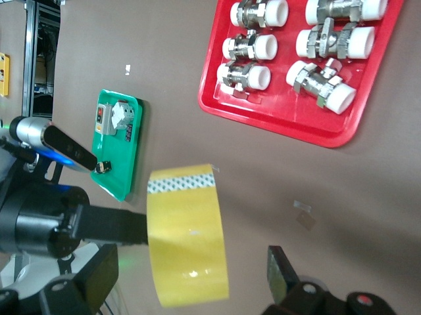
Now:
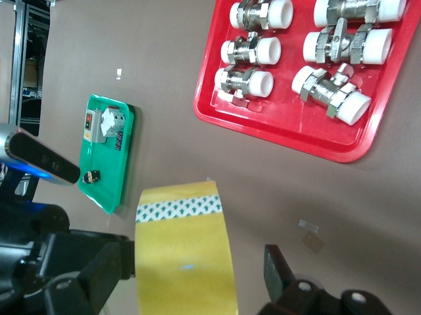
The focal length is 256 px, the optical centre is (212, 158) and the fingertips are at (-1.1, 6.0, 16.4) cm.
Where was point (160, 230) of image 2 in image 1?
[166, 199]
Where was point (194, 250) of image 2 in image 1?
[193, 214]
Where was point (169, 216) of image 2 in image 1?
[173, 189]
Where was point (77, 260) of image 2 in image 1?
[99, 230]
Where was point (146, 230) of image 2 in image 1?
[155, 198]
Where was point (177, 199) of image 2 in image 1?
[179, 176]
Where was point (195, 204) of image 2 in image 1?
[194, 180]
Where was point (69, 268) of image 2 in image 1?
[93, 235]
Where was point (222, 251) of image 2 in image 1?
[214, 216]
